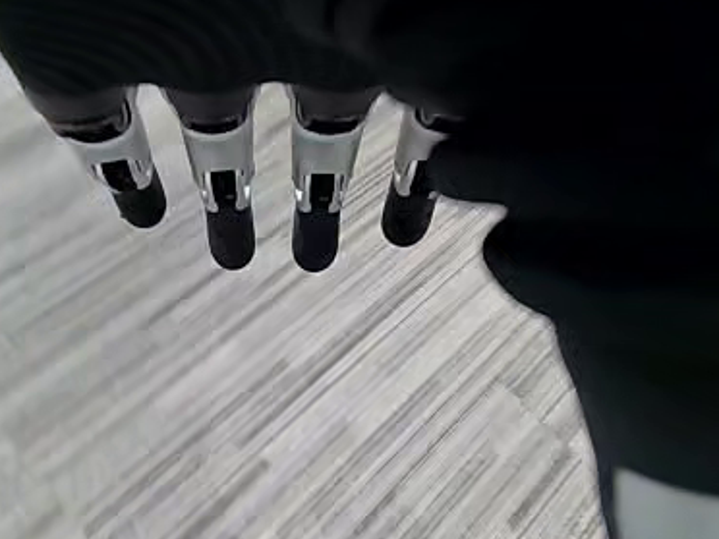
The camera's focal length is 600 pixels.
Euclidean distance the spot at pixel (130,199) to the spot at pixel (652,437) (cm) ... 14.0
dist the spot at pixel (267,31) to the spot at pixel (76,273) (cm) ... 56.7
estimated depth of the spot at pixel (76,273) (cm) ... 57.1
greater camera distance (the spot at pixel (147,468), the spot at pixel (2,33)) ... spot at pixel (147,468)
the spot at pixel (130,199) camera depth (cm) ... 16.6
the spot at pixel (2,33)–the spot at pixel (147,468) distance (cm) ... 52.0
the spot at pixel (136,445) distance from viewpoint (cm) ... 53.0
estimated depth of the spot at pixel (267,31) (cm) ... 7.2
